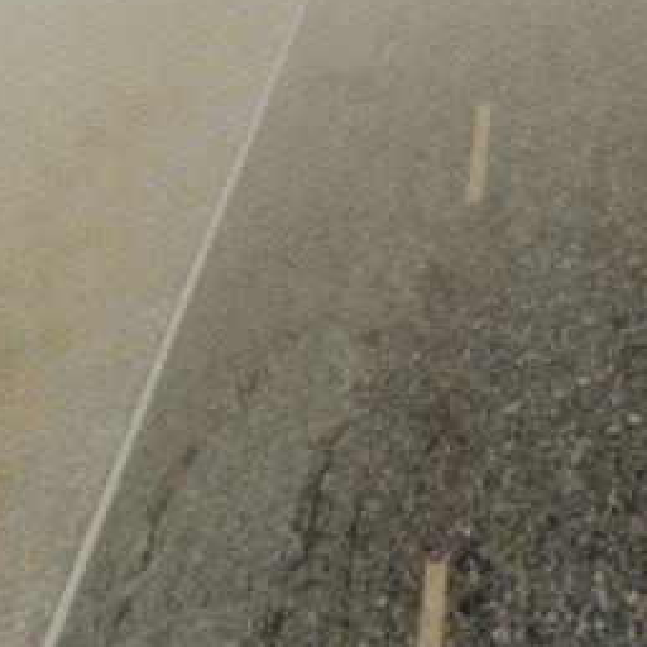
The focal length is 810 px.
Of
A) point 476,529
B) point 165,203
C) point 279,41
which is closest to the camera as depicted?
point 476,529

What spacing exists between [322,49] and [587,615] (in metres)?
10.0

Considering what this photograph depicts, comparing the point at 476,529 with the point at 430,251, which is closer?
the point at 476,529

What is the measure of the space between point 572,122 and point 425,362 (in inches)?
131

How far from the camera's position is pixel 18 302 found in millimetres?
12172

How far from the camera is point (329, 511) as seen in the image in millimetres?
6581

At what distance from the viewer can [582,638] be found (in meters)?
4.77

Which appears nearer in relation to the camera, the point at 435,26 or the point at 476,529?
the point at 476,529

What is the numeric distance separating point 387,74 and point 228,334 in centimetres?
443

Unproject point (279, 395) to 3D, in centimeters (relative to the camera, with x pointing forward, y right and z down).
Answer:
(790, -36, 71)

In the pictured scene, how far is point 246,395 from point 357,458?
1.73m

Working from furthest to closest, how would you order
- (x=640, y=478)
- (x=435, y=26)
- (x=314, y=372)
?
(x=435, y=26) → (x=314, y=372) → (x=640, y=478)

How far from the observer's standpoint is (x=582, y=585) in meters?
5.01

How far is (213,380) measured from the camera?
8.63 m

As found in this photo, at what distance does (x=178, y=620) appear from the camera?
6687 millimetres

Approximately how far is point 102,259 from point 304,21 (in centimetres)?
523

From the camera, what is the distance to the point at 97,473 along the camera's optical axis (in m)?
8.82

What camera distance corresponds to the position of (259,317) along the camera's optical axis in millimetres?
8959

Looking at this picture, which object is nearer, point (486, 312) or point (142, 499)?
point (486, 312)

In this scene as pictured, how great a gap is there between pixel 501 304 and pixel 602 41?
407 cm

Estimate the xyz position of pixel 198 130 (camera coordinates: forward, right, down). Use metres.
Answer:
(13.41, -1.72, -2.85)

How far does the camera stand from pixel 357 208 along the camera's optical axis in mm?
9367

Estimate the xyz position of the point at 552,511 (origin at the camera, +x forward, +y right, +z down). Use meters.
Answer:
(5.50, 1.63, 1.35)
